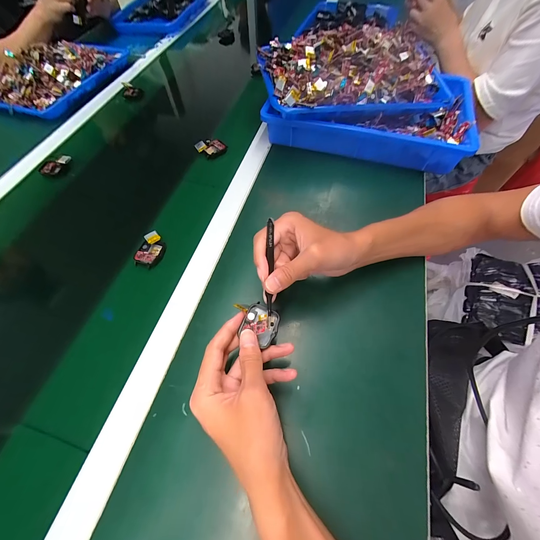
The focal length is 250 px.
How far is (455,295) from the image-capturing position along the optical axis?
0.725m

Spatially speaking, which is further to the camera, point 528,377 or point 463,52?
point 463,52

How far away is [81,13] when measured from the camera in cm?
69.2

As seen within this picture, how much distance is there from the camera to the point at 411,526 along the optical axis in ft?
0.753

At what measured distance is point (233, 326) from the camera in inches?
10.33

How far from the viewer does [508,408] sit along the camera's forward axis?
307 millimetres

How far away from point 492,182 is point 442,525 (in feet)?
4.424

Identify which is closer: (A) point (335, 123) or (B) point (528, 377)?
(B) point (528, 377)

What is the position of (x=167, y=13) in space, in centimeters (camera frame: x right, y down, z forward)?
(-34.6, -86.2, 84.2)

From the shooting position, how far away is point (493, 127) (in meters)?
0.638

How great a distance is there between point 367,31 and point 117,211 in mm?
1191

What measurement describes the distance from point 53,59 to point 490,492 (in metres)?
1.146

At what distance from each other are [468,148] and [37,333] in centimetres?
122.4

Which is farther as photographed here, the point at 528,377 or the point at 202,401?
the point at 528,377

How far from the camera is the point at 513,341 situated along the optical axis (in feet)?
1.939

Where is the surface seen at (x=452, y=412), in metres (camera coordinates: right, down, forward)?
(0.234, 0.183, 0.321)

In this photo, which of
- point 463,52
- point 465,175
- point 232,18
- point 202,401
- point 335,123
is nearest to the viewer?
point 202,401

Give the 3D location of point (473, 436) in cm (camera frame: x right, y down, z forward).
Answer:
(27.1, 22.2, 33.3)

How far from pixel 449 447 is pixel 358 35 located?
0.653 meters

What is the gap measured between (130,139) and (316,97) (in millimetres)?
1038

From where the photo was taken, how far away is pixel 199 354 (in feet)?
1.017

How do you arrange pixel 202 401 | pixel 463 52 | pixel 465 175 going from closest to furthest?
pixel 202 401 → pixel 463 52 → pixel 465 175

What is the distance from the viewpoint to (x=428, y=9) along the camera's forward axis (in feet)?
1.957
